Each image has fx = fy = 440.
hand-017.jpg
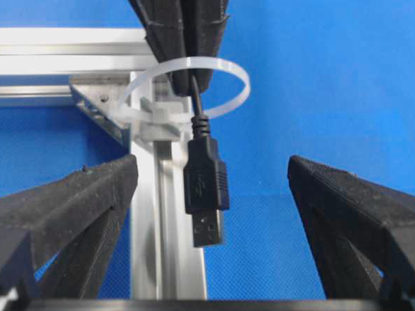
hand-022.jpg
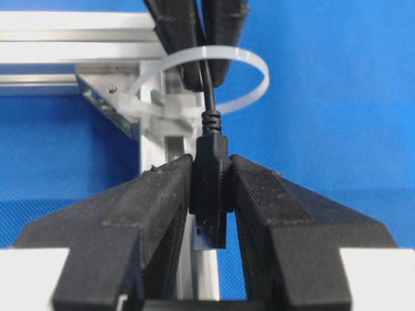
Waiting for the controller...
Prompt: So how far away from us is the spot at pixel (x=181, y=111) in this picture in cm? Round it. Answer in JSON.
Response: {"answer_cm": 19}

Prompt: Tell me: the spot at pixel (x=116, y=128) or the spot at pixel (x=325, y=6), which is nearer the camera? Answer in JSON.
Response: {"answer": "spot at pixel (x=116, y=128)"}

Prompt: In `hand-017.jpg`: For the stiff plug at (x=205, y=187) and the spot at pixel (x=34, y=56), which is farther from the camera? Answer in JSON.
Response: {"answer": "spot at pixel (x=34, y=56)"}

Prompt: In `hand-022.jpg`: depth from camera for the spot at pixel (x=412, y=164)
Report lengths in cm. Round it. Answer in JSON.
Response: {"answer_cm": 23}

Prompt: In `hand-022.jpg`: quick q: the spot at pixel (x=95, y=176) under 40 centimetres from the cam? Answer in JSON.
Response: {"answer": true}

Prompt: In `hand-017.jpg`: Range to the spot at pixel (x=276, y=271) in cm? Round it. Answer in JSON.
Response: {"answer_cm": 21}

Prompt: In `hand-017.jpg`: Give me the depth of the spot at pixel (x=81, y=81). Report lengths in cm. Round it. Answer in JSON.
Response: {"answer_cm": 22}

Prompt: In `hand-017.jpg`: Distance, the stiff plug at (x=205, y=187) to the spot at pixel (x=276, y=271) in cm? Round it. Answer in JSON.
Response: {"answer_cm": 7}

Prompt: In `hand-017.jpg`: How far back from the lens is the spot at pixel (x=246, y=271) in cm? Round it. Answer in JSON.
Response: {"answer_cm": 21}

